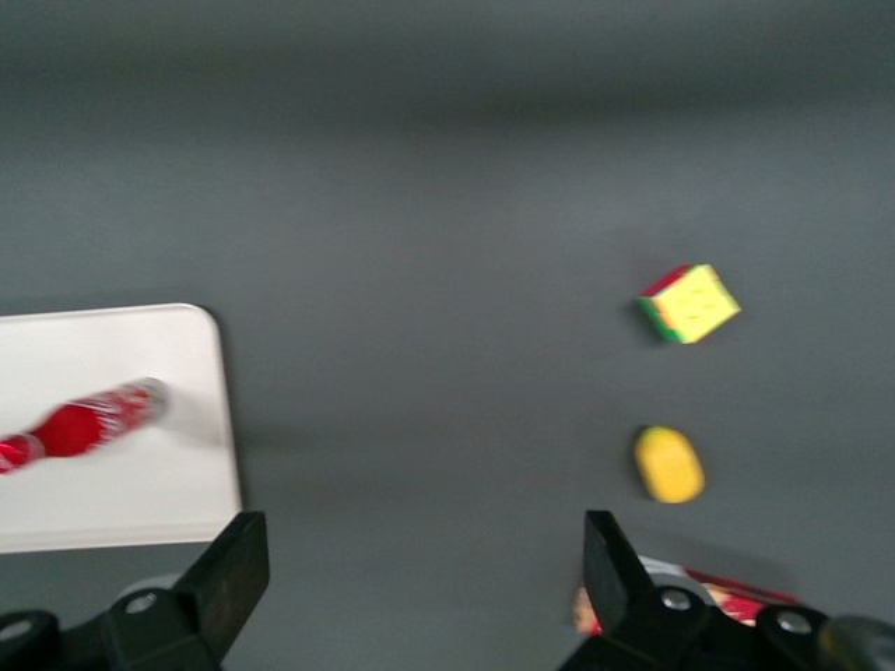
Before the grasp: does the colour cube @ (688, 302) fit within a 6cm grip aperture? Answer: No.
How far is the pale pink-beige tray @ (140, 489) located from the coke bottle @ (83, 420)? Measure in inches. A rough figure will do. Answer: Around 7in, point to point.
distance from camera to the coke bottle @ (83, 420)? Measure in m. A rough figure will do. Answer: I'd estimate 0.47m.
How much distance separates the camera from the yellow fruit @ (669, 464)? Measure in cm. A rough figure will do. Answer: I'd say 54cm.
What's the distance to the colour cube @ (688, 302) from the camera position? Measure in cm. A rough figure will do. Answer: Approximately 51cm.
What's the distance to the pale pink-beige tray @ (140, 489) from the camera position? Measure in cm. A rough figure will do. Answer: The pale pink-beige tray @ (140, 489) sits about 60cm away.
